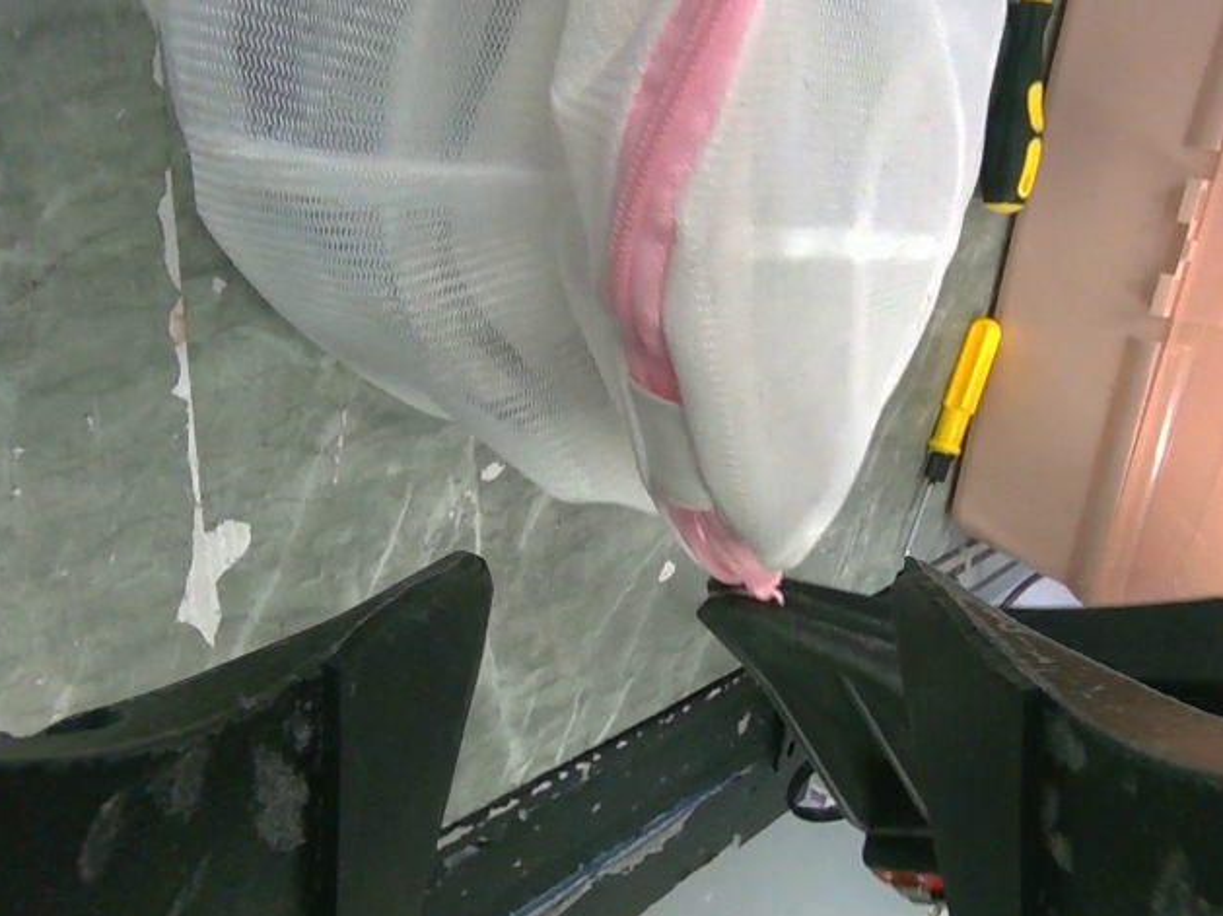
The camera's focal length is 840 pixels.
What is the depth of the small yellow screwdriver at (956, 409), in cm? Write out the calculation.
Actual size ≈ 14.7 cm
Edges: (905, 553), (990, 319)
Size in the image = √((990 − 905)² + (553 − 319)²) = 249 px
Depth = focal length × actual size / size in the image = 840 × 14.7 / 249 = 49.6 cm
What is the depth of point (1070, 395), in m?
0.472
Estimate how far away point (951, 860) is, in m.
0.110
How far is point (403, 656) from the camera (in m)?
0.109
